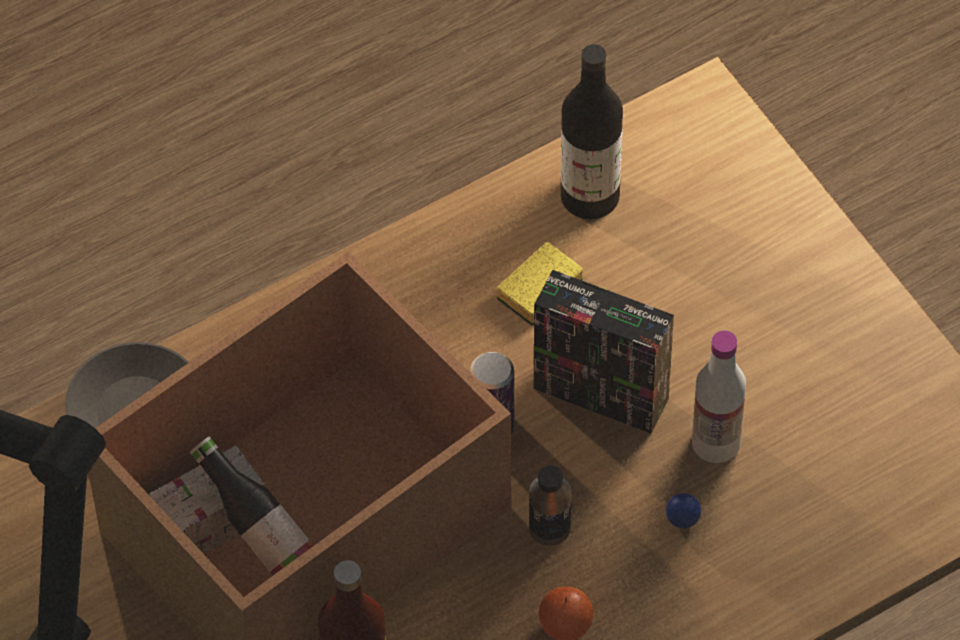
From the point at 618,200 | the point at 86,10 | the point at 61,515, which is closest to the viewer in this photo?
the point at 61,515

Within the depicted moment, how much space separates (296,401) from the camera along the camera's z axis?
15.523ft

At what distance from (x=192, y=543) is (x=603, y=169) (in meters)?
0.775

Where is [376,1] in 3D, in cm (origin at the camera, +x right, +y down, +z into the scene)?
(-16.3, -50.2, 604.0)

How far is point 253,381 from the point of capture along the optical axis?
4.622 metres

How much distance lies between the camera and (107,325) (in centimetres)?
571.8

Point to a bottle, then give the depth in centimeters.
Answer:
[719, 402], 456.4 centimeters

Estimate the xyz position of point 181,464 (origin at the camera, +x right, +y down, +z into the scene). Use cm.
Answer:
(-36.2, 17.5, 464.0)

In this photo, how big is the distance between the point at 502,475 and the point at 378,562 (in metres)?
0.192

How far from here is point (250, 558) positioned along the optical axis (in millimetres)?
4613

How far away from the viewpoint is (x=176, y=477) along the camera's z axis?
4.654m

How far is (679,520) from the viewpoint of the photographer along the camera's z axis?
15.104 ft

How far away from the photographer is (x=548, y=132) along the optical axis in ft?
19.358

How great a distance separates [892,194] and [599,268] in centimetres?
111.1

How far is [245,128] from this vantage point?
19.390ft

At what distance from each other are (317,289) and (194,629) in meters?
0.430

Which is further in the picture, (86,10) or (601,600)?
(86,10)

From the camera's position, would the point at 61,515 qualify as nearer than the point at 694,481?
Yes
